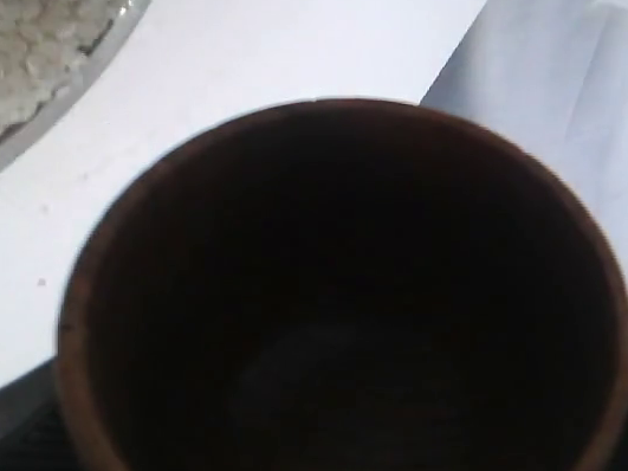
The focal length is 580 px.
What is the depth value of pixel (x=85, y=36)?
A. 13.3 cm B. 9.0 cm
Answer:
A
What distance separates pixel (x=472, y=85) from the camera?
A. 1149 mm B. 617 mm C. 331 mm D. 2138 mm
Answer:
B
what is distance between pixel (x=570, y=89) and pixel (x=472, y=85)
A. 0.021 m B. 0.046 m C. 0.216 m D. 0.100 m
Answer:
D
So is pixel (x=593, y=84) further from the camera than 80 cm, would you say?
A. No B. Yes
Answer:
A
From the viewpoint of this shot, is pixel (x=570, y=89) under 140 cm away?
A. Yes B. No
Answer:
A
